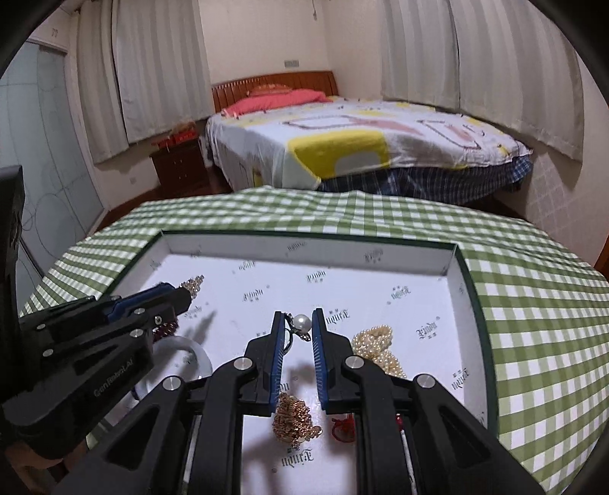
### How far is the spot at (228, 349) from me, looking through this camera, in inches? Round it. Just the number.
7

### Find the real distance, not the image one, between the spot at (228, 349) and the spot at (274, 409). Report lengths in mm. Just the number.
114

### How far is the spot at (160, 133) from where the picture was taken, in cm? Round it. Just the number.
172

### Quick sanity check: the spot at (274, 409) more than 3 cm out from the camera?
yes

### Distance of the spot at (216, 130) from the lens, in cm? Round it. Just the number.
139

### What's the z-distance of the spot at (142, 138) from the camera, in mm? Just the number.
1637

